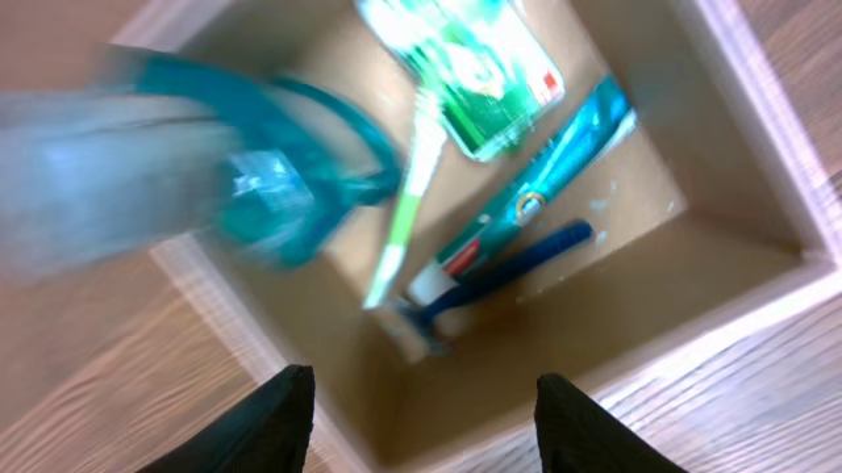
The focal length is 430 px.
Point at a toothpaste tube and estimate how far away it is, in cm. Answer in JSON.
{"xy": [600, 124], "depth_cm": 21.2}
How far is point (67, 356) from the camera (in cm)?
30.2
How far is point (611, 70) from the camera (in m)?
0.21
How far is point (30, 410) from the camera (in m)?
0.32
